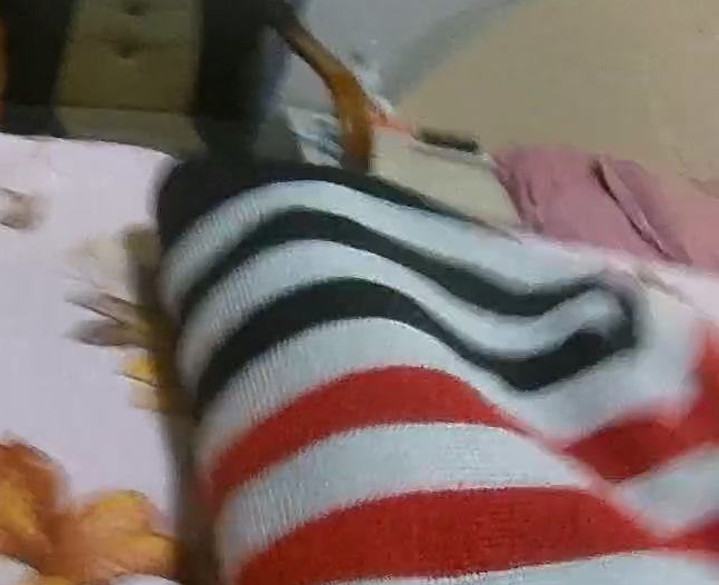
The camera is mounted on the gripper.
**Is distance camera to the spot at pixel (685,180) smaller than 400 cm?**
yes

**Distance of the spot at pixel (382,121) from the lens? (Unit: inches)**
62 in, roughly.

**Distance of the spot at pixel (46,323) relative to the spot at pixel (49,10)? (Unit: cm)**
About 101 cm apart.

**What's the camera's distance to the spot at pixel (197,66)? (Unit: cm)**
Around 125 cm.

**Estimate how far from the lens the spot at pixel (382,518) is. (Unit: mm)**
Roughly 160 mm from the viewpoint.

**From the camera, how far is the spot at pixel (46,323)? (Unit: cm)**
24 cm from the camera.

